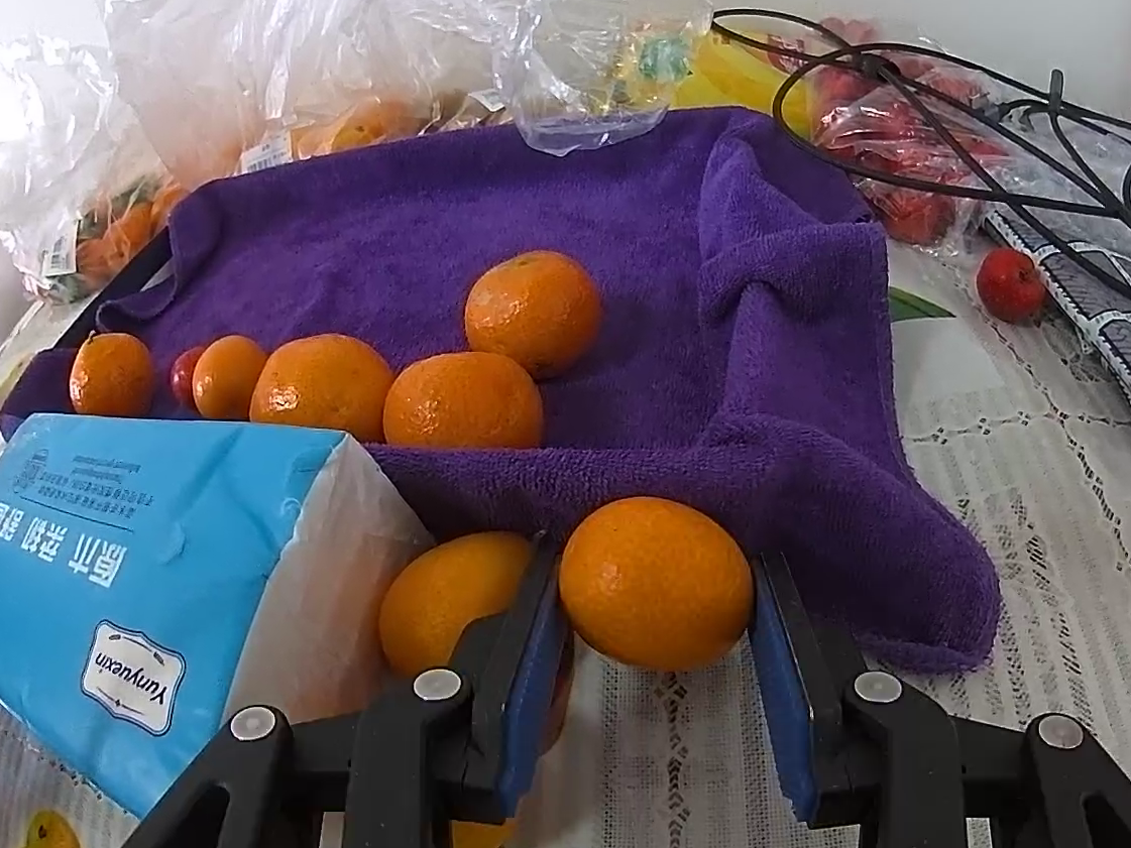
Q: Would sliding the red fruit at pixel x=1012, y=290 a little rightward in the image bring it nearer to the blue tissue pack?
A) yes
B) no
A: B) no
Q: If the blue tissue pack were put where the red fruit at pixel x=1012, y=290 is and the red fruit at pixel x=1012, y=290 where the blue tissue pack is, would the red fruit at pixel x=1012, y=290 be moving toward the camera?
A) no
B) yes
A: B) yes
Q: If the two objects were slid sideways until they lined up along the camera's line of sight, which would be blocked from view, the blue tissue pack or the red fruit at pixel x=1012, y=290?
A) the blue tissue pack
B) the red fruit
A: B) the red fruit
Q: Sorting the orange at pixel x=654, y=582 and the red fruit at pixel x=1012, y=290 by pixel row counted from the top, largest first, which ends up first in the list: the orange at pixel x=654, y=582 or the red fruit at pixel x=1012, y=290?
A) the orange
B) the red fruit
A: A) the orange
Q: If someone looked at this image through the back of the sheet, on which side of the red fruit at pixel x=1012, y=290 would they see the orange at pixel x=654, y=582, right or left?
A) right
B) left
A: A) right
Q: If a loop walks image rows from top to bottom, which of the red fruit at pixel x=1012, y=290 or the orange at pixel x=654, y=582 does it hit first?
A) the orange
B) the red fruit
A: B) the red fruit
